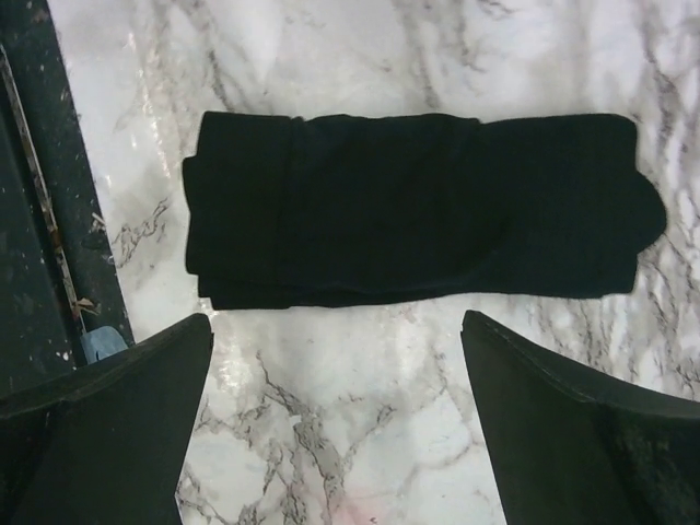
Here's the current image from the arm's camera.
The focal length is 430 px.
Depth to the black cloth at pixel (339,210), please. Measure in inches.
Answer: 7.5 inches
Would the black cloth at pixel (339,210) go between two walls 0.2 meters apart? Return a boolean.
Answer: True
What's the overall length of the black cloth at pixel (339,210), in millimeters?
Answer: 231 millimeters
